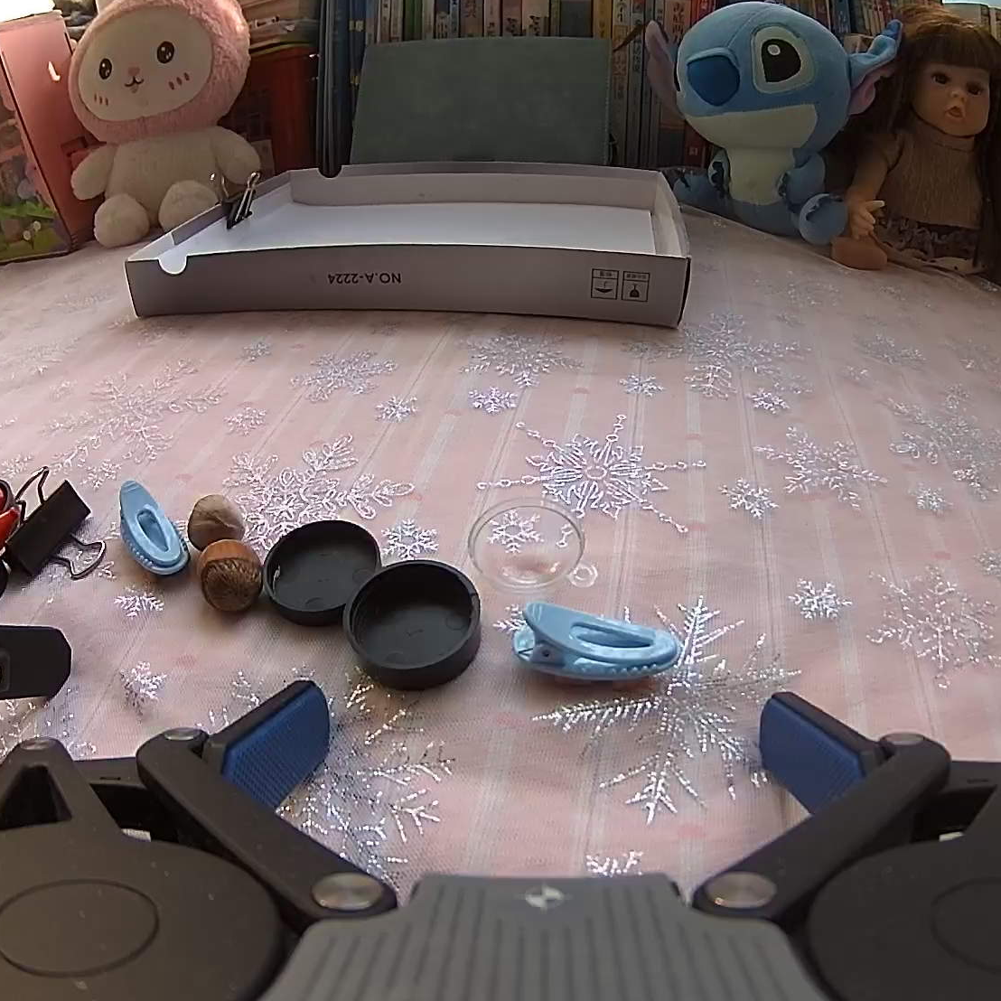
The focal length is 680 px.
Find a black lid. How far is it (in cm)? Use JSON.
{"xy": [411, 627], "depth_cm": 16.6}
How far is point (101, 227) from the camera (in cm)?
41.9
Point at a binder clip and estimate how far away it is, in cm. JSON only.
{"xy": [242, 198], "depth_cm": 39.1}
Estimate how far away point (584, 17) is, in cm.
47.8
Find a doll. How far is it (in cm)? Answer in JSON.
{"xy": [940, 142], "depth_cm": 38.5}
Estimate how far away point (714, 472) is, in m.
0.224
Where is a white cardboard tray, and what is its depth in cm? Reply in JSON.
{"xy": [411, 278], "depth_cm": 29.6}
